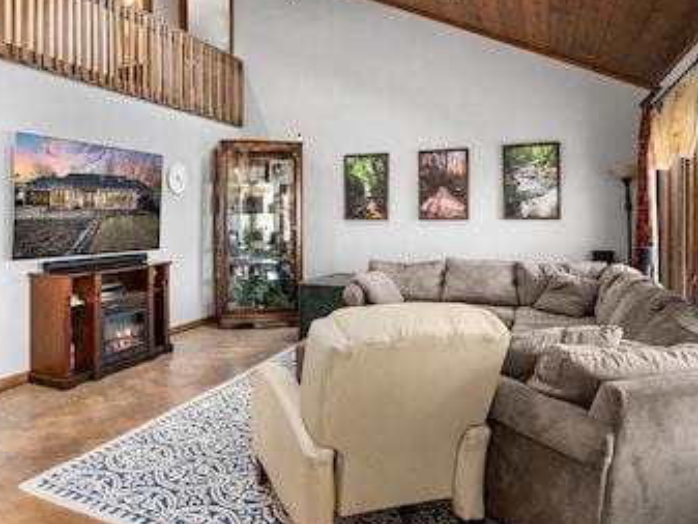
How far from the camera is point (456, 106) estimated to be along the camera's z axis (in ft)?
22.1

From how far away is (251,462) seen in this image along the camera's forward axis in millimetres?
3100

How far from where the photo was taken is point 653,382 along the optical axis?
84.1 inches

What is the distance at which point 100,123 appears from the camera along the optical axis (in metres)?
4.98

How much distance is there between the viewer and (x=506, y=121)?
6638 millimetres

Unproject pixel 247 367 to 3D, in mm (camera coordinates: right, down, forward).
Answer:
(-931, 924, 5004)

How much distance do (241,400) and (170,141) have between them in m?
3.27

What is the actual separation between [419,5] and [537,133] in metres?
1.93

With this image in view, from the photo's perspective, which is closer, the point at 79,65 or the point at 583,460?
the point at 583,460

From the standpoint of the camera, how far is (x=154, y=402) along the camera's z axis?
4004 mm

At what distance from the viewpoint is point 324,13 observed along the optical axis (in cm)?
691

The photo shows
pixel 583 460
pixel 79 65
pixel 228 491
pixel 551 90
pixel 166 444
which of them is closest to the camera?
pixel 583 460

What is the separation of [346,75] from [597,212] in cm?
322

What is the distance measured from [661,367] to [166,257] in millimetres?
5003

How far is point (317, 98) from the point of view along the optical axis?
7031mm

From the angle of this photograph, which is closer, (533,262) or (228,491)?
(228,491)

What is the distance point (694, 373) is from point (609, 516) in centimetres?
58

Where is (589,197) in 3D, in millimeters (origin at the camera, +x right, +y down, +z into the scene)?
(2518, -718, 6563)

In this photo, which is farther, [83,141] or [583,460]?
[83,141]

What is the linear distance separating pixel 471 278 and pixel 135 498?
4.13 meters

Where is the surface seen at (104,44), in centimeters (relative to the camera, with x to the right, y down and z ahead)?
(-231, -205, 495)

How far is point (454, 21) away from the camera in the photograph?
6.45 meters

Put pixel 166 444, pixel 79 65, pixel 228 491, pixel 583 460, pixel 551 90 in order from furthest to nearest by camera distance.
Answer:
pixel 551 90
pixel 79 65
pixel 166 444
pixel 228 491
pixel 583 460
